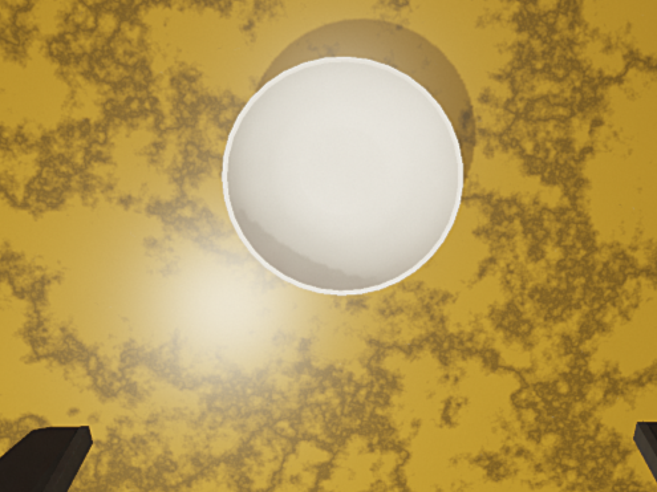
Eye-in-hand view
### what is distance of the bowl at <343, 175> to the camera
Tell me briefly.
The bowl at <343, 175> is at a depth of 17.7in.

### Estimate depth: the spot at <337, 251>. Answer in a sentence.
The distance between the camera and the spot at <337, 251> comes out to 17.8in.

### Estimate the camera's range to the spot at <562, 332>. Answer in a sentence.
In this image, the depth of the spot at <562, 332> is roughly 19.0in.

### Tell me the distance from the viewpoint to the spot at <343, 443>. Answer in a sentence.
By my estimate, the spot at <343, 443> is 20.1in from the camera.

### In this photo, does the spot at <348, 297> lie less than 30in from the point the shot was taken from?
Yes

